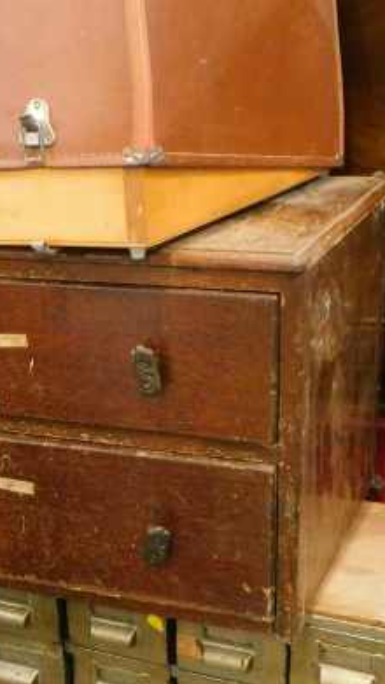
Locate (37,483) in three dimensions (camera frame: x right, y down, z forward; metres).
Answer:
(-0.21, 0.19, 1.33)

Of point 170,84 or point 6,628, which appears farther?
point 6,628

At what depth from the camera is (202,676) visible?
1.45 metres

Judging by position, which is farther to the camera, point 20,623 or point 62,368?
point 20,623

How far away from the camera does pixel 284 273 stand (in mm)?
1151

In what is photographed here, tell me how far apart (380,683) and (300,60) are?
35.0 inches

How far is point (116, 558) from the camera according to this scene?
1316 mm

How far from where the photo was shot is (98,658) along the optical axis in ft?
4.95

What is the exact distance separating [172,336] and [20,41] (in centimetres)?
37

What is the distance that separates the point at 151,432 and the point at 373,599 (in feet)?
1.36

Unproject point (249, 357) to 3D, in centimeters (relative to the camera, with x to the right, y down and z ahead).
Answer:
(7, 2, 119)

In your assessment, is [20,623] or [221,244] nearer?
[221,244]

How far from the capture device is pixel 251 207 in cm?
145

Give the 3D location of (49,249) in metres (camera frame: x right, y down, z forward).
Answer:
(-0.17, -0.11, 1.23)

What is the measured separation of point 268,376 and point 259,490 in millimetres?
144

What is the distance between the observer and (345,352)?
1.43 meters

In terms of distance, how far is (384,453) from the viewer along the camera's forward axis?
187 centimetres

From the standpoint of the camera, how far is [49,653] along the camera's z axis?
1.54 metres

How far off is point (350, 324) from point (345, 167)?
47cm

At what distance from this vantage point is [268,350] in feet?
3.86

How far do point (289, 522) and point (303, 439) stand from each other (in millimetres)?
102
